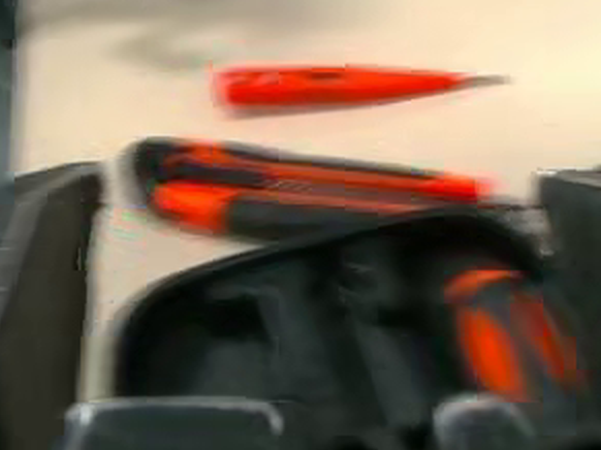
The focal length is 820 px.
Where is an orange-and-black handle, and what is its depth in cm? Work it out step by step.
Pixel: (162, 159)
Endpoints: (132, 164), (469, 175)
Span in the image = √((469 − 132)² + (175 − 164)²) = 337 px
True span ≈ 12.8 cm
Depth = focal length × true span ÷ span in the image = 820 × 12.8 ÷ 337 = 31.1 cm
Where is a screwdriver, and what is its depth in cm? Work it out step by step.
Pixel: (271, 87)
Endpoints: (215, 87), (461, 87)
Span in the image = 461 − 215 = 246 px
True span ≈ 10.4 cm
Depth = focal length × true span ÷ span in the image = 820 × 10.4 ÷ 246 = 34.7 cm
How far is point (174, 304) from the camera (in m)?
0.254
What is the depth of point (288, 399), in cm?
23.2
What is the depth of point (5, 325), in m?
0.068
